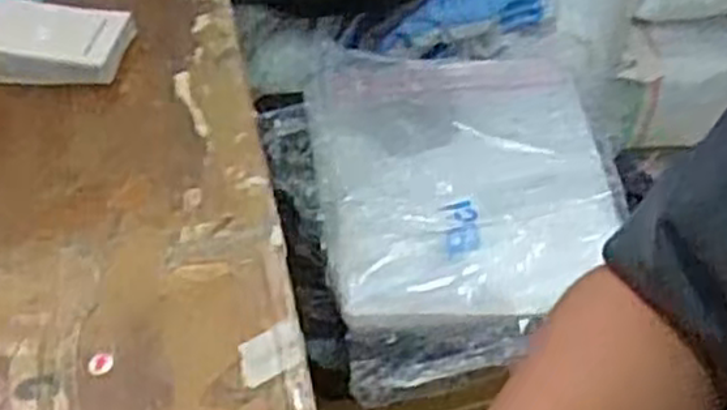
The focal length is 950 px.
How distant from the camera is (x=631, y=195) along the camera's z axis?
39.48 inches

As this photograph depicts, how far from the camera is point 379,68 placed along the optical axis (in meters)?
1.111

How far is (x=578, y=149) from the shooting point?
104.9 centimetres

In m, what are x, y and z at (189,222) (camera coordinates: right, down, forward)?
(-0.088, 0.009, 0.489)

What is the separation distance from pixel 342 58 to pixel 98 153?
596mm

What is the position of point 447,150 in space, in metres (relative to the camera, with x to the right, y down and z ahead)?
(0.095, -0.061, 1.071)

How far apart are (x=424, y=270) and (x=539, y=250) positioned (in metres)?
0.123

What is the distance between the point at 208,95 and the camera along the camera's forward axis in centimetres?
55.8

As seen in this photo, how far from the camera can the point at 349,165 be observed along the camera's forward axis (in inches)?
40.20

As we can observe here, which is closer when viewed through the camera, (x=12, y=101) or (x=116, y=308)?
(x=116, y=308)

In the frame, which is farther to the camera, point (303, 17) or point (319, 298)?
point (303, 17)

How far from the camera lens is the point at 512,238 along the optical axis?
97.9 centimetres

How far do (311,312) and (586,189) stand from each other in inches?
12.79

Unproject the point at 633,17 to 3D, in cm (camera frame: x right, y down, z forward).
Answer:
(43.1, -29.9, 149.8)

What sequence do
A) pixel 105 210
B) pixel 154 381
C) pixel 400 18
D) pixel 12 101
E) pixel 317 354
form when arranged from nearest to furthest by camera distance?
pixel 154 381
pixel 105 210
pixel 12 101
pixel 317 354
pixel 400 18

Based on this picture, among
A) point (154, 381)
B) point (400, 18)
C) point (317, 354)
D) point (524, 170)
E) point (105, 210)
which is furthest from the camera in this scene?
point (400, 18)

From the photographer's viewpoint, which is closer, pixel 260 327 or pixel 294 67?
pixel 260 327

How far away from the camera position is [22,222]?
1.601ft

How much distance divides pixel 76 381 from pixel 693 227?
26.6cm

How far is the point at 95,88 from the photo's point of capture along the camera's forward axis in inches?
22.24

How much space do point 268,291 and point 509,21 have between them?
2.882 feet

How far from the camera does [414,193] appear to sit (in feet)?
3.290

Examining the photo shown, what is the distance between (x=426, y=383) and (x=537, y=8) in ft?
1.958
